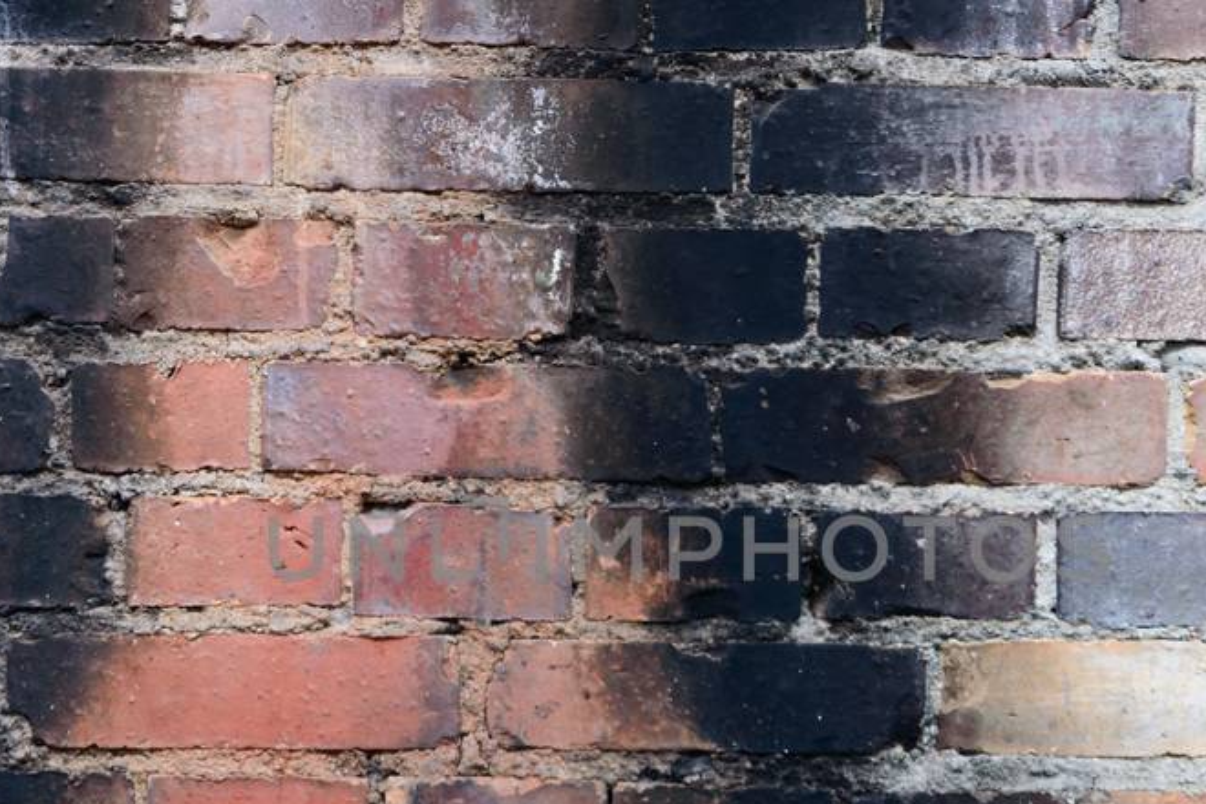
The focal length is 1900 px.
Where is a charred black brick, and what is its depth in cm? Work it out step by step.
Pixel: (929, 282)
Opposite edges: (823, 278), (1036, 285)
Size in pixels = sqrt((1036 - 823)**2 + (285 - 278)**2) = 213 px
Real size ~ 11.5 cm
Distance from the camera = focal length * real size / size in pixels = 1900 * 11.5 / 213 = 102.6 cm
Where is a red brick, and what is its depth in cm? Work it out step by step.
Pixel: (238, 695)
Opposite edges: (17, 689), (455, 695)
Size in pixels = sqrt((455 - 17)**2 + (695 - 689)**2) = 438 px
Real size ~ 23.6 cm
Distance from the camera = focal length * real size / size in pixels = 1900 * 23.6 / 438 = 102.4 cm
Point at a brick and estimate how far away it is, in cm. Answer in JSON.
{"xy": [1164, 700], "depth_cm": 103.0}
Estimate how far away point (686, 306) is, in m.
1.024
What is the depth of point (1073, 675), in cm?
103.0
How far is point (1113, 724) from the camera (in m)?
1.030
